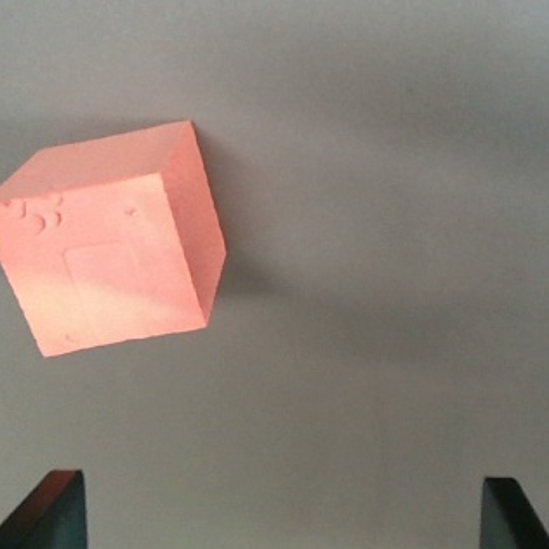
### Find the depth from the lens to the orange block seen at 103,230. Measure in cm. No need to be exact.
Approximately 22 centimetres.

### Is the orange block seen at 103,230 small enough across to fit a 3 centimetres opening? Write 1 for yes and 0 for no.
0

